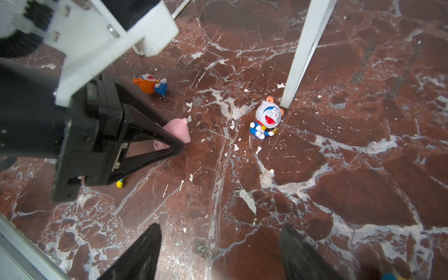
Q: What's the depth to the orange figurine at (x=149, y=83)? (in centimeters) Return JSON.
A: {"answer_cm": 24.5}
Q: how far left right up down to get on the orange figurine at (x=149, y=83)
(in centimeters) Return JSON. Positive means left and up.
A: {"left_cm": 10.2, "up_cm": 5.2}
